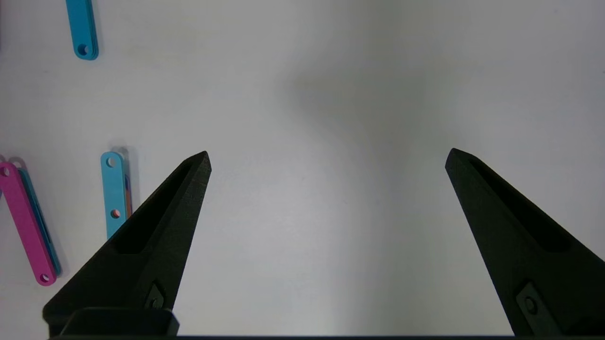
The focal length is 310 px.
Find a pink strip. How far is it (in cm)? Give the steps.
Location: (11, 184)
Edge pixels: (2, 163), (49, 284)
Size in the image = sqrt((49 - 2)^2 + (284 - 163)^2) = 130 px
Real size: about 13.0 cm
Depth = focal length * real size / size in the image = 310 * 13.0 / 130 = 31.0 cm
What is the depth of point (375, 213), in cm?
28.6
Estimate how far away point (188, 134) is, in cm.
28.7
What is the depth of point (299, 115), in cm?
27.7
